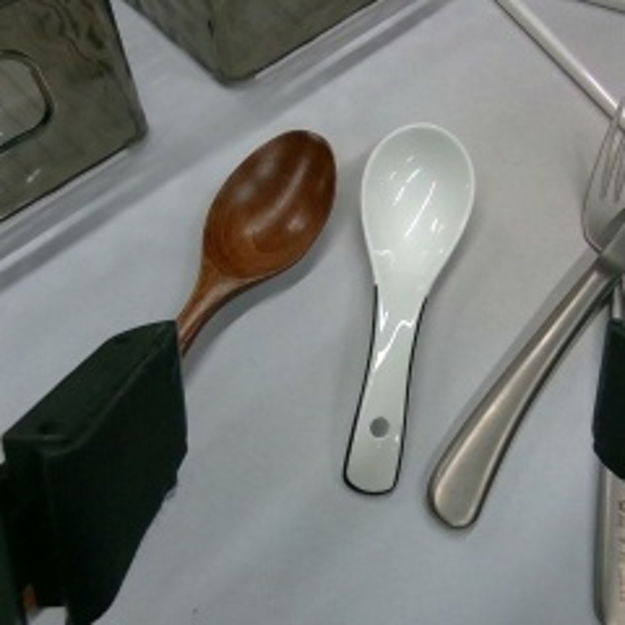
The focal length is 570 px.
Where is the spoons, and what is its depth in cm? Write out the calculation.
Position in the image: (407, 261)
Edge pixels: (367, 493), (429, 123)
Span in the image = √((429 - 367)² + (493 - 123)²) = 375 px
Physical span ≈ 13.6 cm
Distance from the camera = focal length × physical span / span in the image = 570 × 13.6 / 375 = 20.7 cm
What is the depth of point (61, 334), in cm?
19.4
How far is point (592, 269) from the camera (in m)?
0.21
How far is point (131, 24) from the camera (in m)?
0.26
